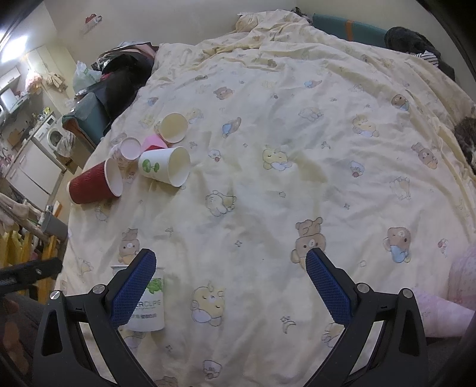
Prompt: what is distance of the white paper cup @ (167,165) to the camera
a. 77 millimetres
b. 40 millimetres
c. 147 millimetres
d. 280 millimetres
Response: d. 280 millimetres

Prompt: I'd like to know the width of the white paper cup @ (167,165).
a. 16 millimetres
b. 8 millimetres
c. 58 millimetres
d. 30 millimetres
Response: c. 58 millimetres

